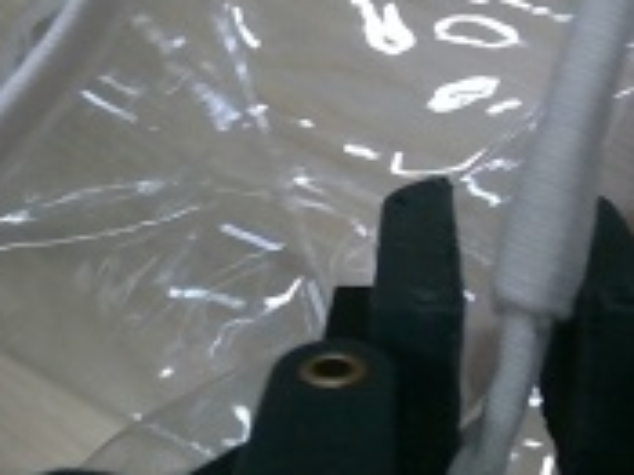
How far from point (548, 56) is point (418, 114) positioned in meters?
0.048

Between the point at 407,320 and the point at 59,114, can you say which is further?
the point at 59,114

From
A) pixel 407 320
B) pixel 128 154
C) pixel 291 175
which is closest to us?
pixel 407 320

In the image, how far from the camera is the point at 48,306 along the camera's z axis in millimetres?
280

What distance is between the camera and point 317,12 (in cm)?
28.4

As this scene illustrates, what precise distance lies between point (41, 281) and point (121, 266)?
0.094ft

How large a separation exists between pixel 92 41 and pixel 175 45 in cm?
3.5

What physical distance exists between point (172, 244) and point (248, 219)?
27 mm

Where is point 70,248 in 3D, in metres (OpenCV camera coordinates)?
(-0.083, 0.003, 0.285)

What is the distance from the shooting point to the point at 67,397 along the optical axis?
268mm

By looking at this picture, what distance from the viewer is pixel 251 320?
0.855ft

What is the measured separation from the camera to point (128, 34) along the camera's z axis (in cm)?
30.6

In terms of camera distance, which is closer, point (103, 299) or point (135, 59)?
point (103, 299)

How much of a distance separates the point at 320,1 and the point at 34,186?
0.122 m

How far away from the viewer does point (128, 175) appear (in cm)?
28.7

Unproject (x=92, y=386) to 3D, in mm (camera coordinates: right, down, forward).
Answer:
(-70, 47, 267)

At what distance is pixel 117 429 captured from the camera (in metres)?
0.261

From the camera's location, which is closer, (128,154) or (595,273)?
(595,273)

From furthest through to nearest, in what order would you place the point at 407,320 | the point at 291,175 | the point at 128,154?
the point at 128,154, the point at 291,175, the point at 407,320

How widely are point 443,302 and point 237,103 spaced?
214 millimetres

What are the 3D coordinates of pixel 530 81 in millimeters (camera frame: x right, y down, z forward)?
(71, -52, 252)

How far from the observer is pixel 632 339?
0.076m

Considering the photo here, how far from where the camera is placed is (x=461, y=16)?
0.267 metres
